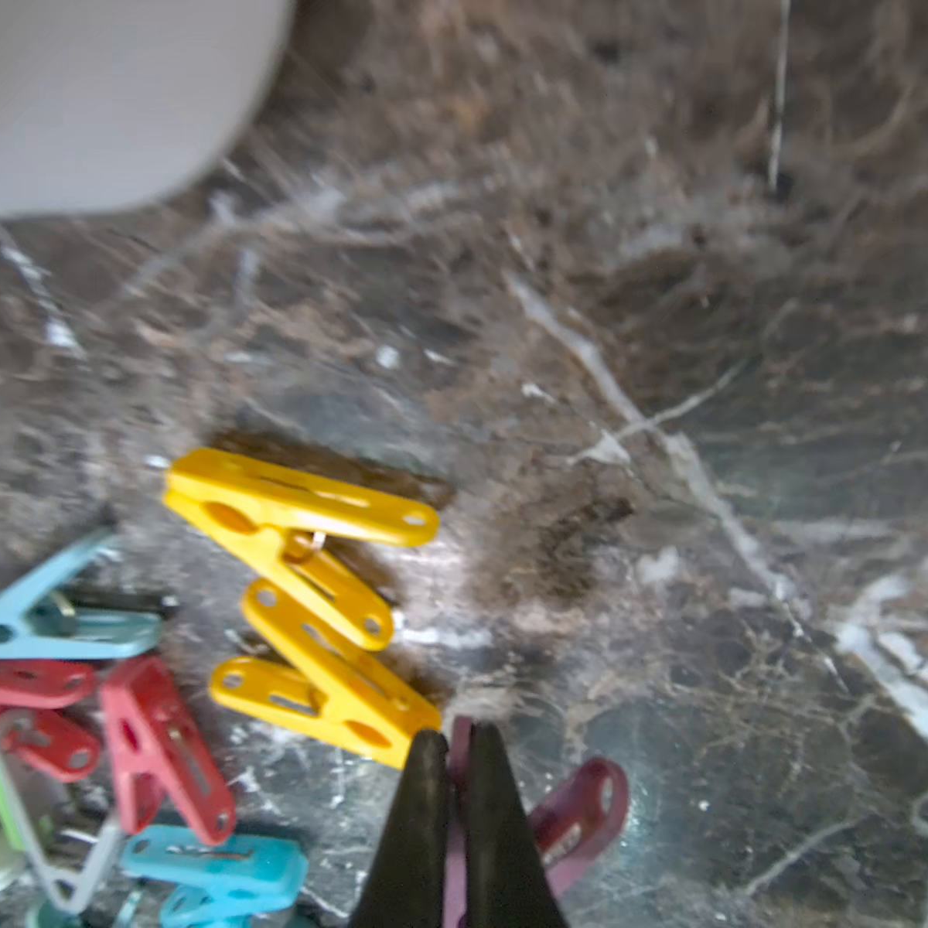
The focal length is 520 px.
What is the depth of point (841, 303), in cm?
8.6
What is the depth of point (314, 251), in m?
0.098
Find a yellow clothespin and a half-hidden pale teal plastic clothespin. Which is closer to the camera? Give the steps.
Yellow clothespin: at (270, 510), depth ≈ 10.4 cm
Half-hidden pale teal plastic clothespin: at (239, 878), depth ≈ 15.0 cm
Compare the depths: 10.4 < 15.0
Closer: yellow clothespin
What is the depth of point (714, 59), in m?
0.078
